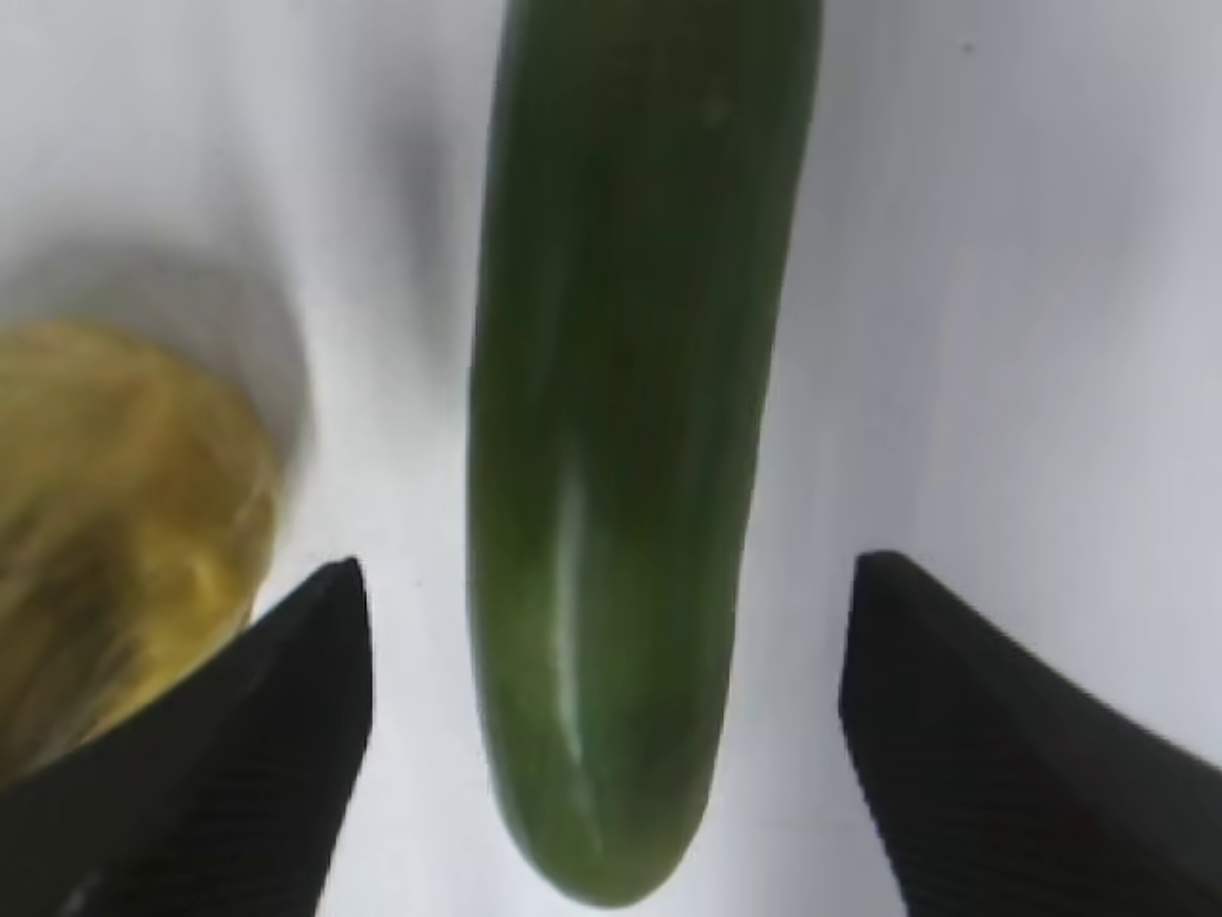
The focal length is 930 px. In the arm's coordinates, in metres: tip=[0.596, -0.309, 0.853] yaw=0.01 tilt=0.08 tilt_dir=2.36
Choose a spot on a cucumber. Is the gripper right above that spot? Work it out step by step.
Cucumber: pixel (613, 478)
Where the gripper would land: (610, 560)
Gap right in the image ≈ 0.000 m
Gap up in the image ≈ 0.013 m
Image right, in the arm's axes = (cos(yaw), sin(yaw)) = (cos(0.01), sin(0.01)) = (1.000, 0.010)
Image up, in the arm's axes = (-sin(yaw), cos(yaw)) = (-0.010, 1.000)
Move = gap right * image right + gap up * image up = 0.000 * (1.000, 0.010) + 0.013 * (-0.010, 1.000) = (0.000, 0.013) m
Goal = tip + move = (0.596, -0.309) + (0.000, 0.013) = (0.596, -0.296) m
Length of the move = sqrt(0.000^2 + 0.013^2) = 0.013 m
Lined up (within 0.02 m)? 0.013 < 0.02, so yes
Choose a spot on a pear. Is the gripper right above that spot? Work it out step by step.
Pear: pixel (113, 516)
Where the gripper would land: (610, 560)
Gap right in the image ≈ -0.065 m
Gap up in the image ≈ 0.012 m
Image right, in the arm's axes = (cos(yaw), sin(yaw)) = (cos(0.01), sin(0.01)) = (1.000, 0.010)
Image up, in the arm's axes = (-sin(yaw), cos(yaw)) = (-0.010, 1.000)
Move = gap right * image right + gap up * image up = -0.065 * (1.000, 0.010) + 0.012 * (-0.010, 1.000) = (-0.065, 0.011) m
Goal = tip + move = (0.596, -0.309) + (-0.065, 0.011) = (0.531, -0.298) m
Length of the move = sqrt((-0.065)^2 + 0.011^2) = 0.066 m
Lined up (within 0.02 m)? 0.066 >= 0.02, so no
